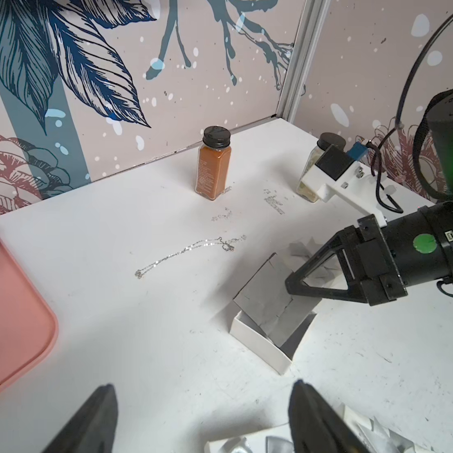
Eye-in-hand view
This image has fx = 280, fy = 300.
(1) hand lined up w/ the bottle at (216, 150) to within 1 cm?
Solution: no
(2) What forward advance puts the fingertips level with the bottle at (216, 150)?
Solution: 37.3 cm
